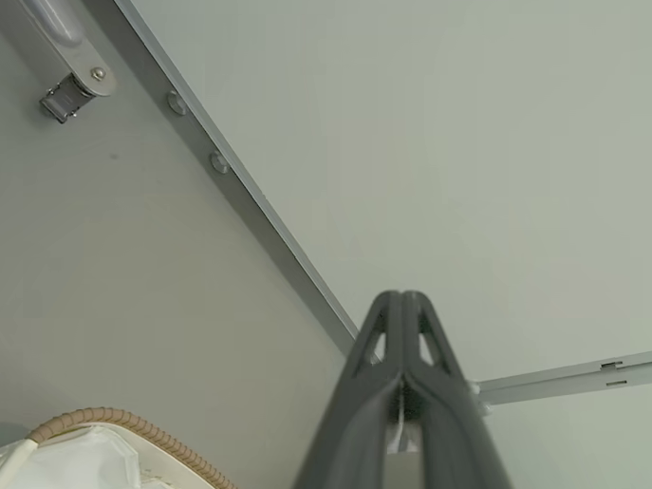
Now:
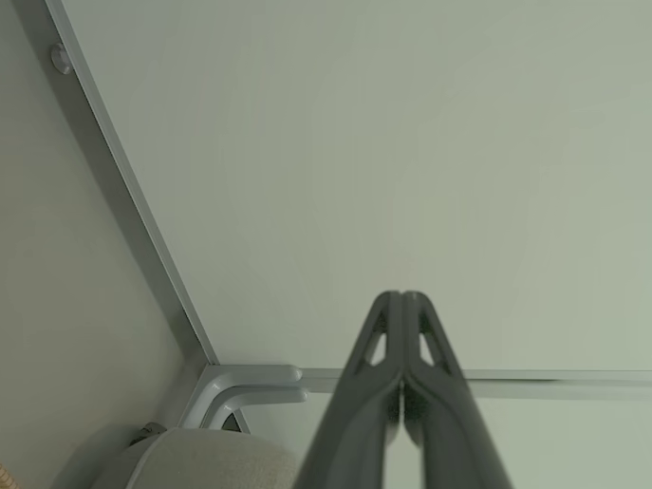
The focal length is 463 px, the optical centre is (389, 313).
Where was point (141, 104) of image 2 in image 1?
[287, 176]
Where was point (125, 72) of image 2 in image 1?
[268, 154]
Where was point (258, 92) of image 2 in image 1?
[379, 130]
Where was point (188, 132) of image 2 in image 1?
[329, 187]
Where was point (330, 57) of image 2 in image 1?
[435, 74]
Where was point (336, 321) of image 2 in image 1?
[502, 324]
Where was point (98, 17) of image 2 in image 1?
[238, 117]
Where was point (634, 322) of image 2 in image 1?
out of view
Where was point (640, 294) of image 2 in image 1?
out of view
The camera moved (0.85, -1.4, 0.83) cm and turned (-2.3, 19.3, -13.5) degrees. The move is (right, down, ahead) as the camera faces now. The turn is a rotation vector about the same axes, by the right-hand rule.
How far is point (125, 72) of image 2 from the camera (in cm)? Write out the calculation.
In image 1: (268, 154)
Lens distortion: too large to triangulate
Depth: about 56.7 cm
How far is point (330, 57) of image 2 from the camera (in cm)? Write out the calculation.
In image 1: (435, 74)
Lens distortion: small
Without the rotation = (435, 74) rotated by (2.3, -19.3, 13.5) degrees = (337, 49)
Disparity in y = 49 - 57 = -8 px, too small to triangulate
Depth: about 55.0 cm
